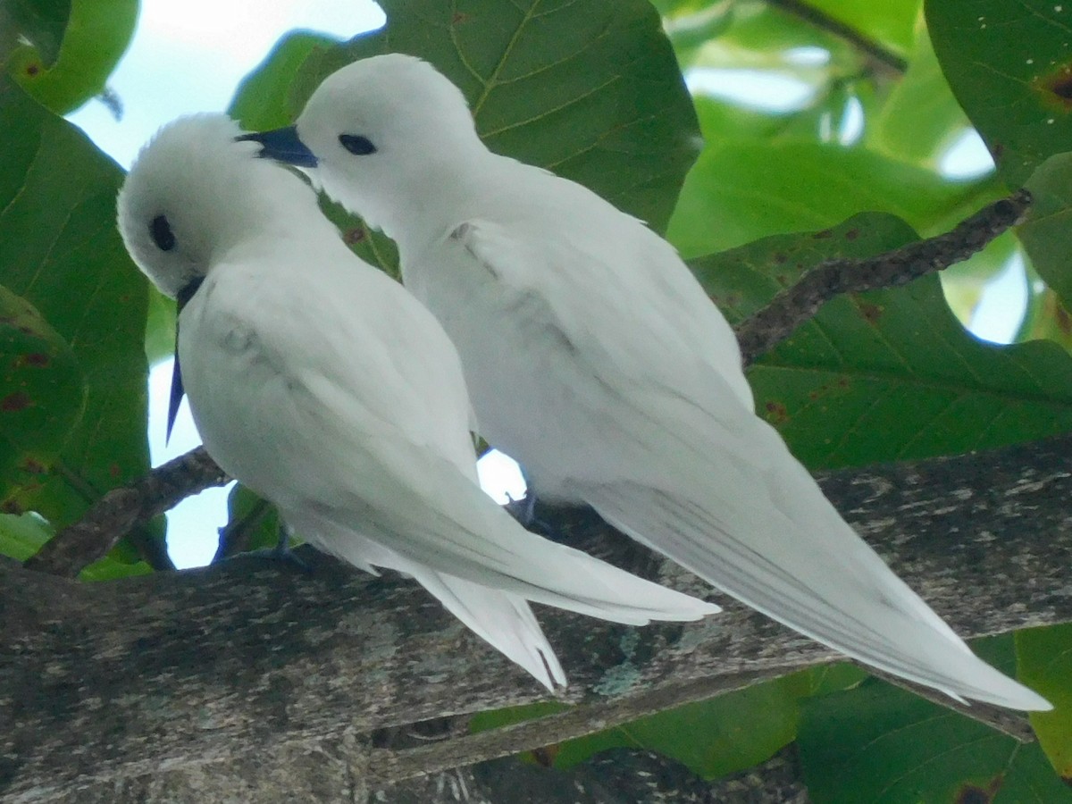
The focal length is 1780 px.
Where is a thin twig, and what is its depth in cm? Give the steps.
Location: (754, 339)
Endpoints: (26, 565), (1024, 213)
Apparent span = sqrt((1024 - 26)^2 + (565 - 213)^2) = 1058 px
True span: about 30.0 cm
Depth = focal length * true span / apparent span = 1780 * 30.0 / 1058 = 50.5 cm
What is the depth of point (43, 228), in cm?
55.2
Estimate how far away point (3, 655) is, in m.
0.432
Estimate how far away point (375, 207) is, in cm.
52.1
